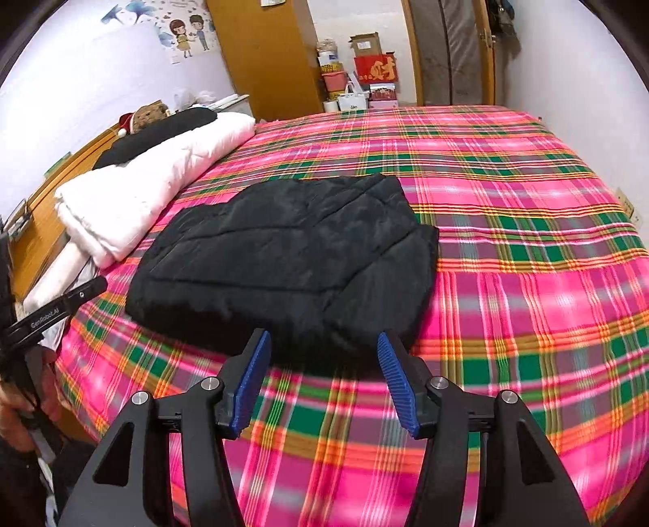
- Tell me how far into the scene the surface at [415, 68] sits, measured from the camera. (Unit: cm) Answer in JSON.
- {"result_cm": 176.8}
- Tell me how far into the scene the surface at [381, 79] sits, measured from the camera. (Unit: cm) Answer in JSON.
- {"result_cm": 185.6}
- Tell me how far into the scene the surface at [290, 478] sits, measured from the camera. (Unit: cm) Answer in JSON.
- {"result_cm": 20.4}
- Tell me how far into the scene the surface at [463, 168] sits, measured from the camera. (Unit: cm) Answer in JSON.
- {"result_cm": 50.2}
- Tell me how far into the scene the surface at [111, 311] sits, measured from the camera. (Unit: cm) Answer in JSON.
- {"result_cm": 45.4}
